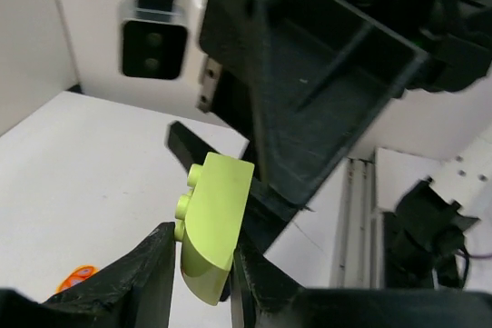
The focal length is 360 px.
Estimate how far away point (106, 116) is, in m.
0.815
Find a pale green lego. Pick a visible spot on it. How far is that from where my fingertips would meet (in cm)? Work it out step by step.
Where the fingertips would meet: at (201, 235), depth ≈ 14.9 cm
Pale green lego: at (211, 211), depth ≈ 12.3 cm
Ahead = object depth − fingertip depth = 12.3 − 14.9 = -2.6 cm
Right of the fingertips ≈ 0.4 cm
Down from the fingertips ≈ -1.1 cm
Distance = √(ahead² + right² + down²) = √((-2.6)² + 0.4² + (-1.1)²) = 2.9 cm
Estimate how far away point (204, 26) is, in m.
0.184
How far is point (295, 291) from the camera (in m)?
0.083
